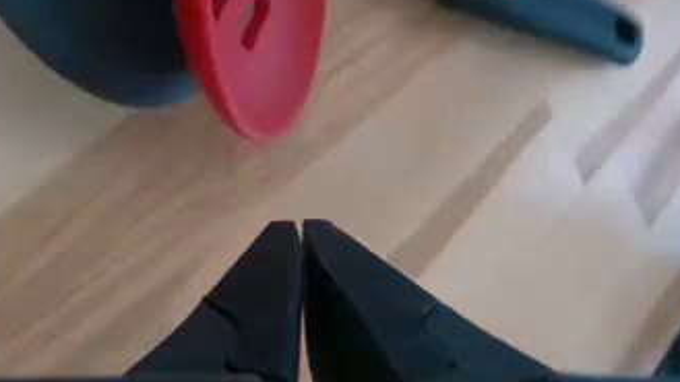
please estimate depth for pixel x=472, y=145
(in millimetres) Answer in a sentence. The range from the camera to pixel x=472, y=145 is 255 mm.
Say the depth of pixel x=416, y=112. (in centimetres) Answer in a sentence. In camera coordinates, pixel x=416, y=112 has a depth of 23.8 cm.
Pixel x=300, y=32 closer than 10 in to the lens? yes
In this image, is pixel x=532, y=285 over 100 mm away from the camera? yes
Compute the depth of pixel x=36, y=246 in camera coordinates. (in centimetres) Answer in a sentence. Seen from the camera, pixel x=36, y=246 lies at a depth of 16.0 cm.
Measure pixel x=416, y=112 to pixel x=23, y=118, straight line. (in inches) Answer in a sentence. distance from pixel x=416, y=112 to pixel x=23, y=118 is roughly 5.2 in
